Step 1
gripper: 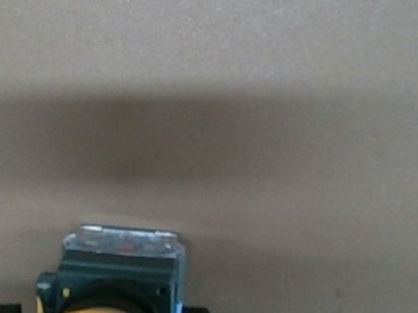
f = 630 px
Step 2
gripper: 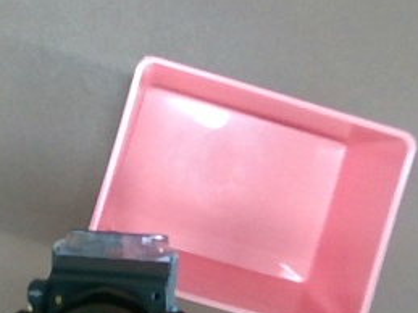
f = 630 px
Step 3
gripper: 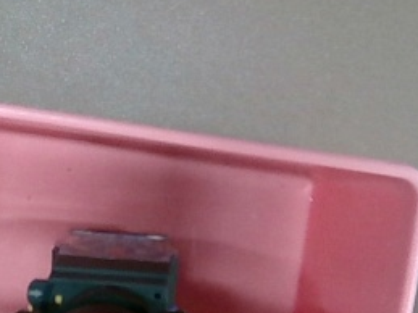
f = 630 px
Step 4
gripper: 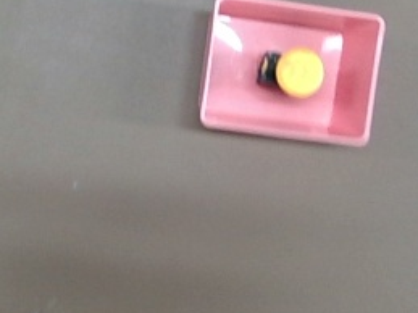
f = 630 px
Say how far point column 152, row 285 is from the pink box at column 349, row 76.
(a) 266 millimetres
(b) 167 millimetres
(a) 266 millimetres
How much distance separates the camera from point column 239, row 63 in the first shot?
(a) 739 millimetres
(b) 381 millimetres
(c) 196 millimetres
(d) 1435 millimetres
(c) 196 millimetres
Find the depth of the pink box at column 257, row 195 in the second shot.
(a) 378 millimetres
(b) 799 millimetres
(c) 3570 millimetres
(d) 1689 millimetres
(a) 378 millimetres
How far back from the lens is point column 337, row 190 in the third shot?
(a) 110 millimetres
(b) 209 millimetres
(b) 209 millimetres
